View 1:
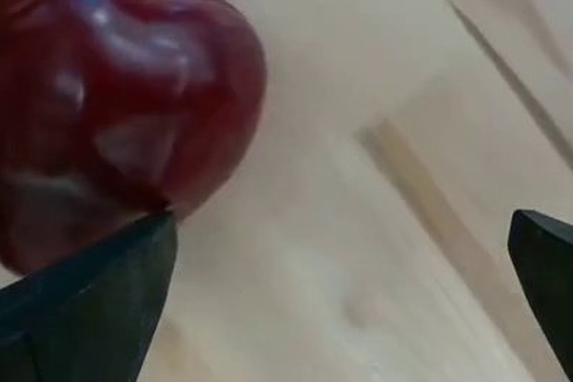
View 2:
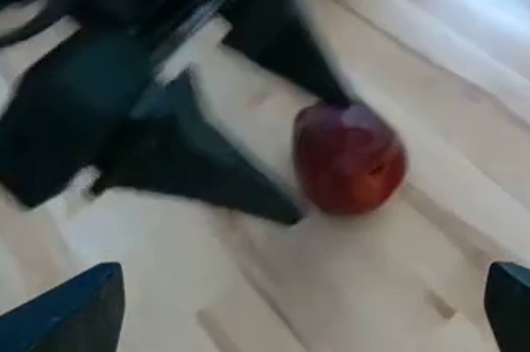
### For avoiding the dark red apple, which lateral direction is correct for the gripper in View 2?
left

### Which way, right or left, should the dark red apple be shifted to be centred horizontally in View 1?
right

